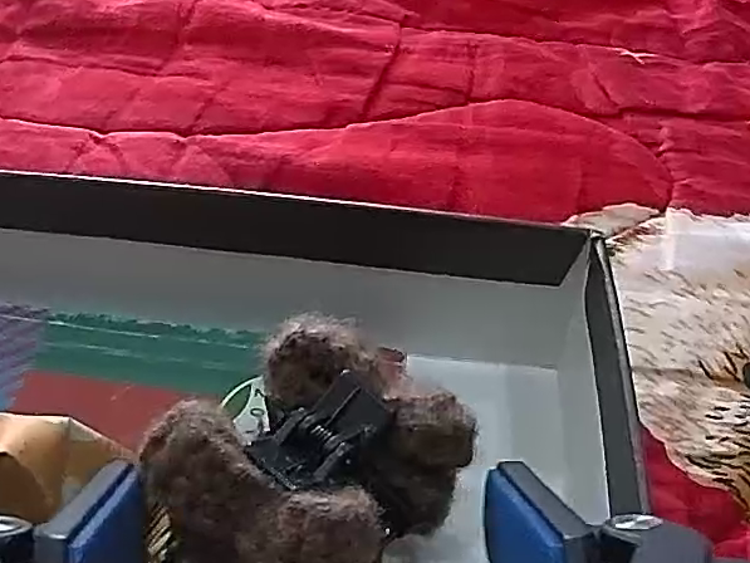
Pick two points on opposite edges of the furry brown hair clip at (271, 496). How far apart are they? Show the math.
Physical span ~ 5.1 cm
Edge pixels: (199, 562), (405, 376)
Apparent span = sqrt((405 - 199)**2 + (562 - 376)**2) = 278 px
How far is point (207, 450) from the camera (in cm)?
15.4
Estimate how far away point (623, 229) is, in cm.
26.6
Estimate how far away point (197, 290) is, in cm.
21.7
